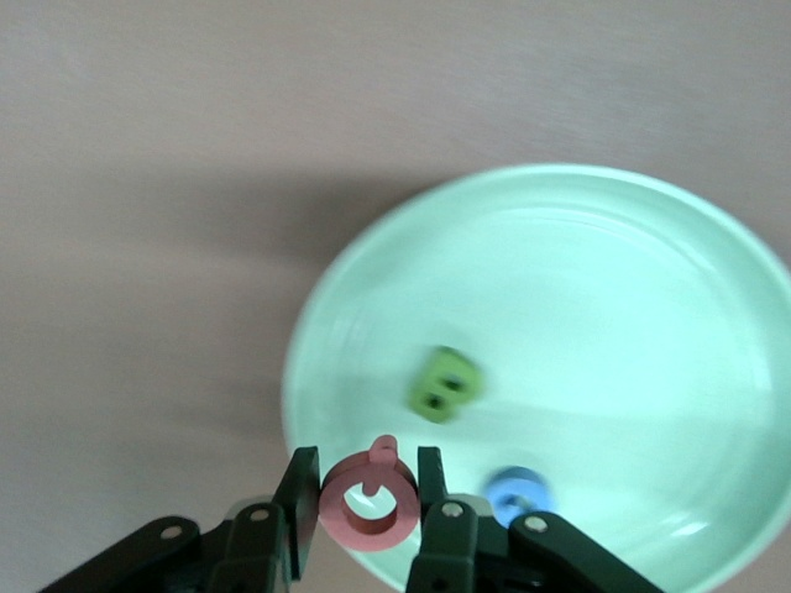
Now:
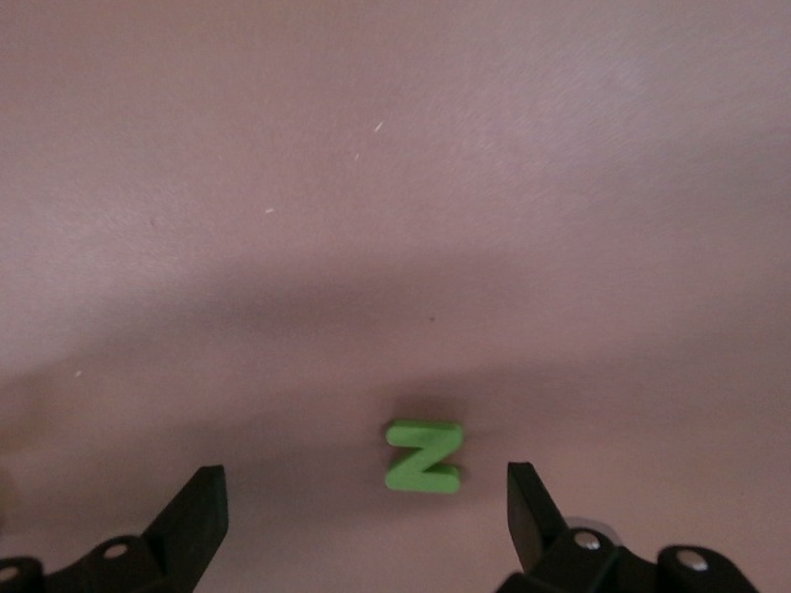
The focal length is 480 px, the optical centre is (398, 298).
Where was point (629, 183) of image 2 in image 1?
[64, 153]
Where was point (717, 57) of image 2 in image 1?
[146, 65]
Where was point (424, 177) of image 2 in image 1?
out of view
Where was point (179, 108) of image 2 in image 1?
out of view
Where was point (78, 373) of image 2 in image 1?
out of view
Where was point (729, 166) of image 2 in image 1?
[148, 168]
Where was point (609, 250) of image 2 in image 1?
[44, 207]
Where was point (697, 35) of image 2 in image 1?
[131, 37]
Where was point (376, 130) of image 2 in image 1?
out of view
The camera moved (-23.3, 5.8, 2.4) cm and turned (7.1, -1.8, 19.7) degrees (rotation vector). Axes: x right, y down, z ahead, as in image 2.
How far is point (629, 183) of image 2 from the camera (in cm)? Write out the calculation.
Same point in image 1: (64, 153)
Lens distortion: small
Corrected for the turn = (64, 153) rotated by (-7.1, 1.8, -19.7) degrees = (72, 330)
Parallax in x = 72 − 629 = -557 px
Pixels from centre = 72 − 398 = -326 px
Depth = (focal length × move right − pixels from centre × move ahead) / parallax = (480 × (-23.3) − (-326) × 2.4) / (-557) = (-11184 − (-782.4)) / (-557) = -10401.6 / (-557) = 18.7 cm
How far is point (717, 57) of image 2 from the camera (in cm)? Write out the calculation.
Same point in image 1: (146, 65)
Lens distortion: small
Corrected for the turn = (146, 65) rotated by (-7.1, 1.8, -19.7) degrees = (124, 225)
Parallax in x = 124 − 717 = -593 px
Pixels from centre = 124 − 398 = -274 px
Depth = (focal length × move right − pixels from centre × move ahead) / parallax = (480 × (-23.3) − (-274) × 2.4) / (-593) = (-11184 − (-657.6)) / (-593) = -10526.4 / (-593) = 17.8 cm
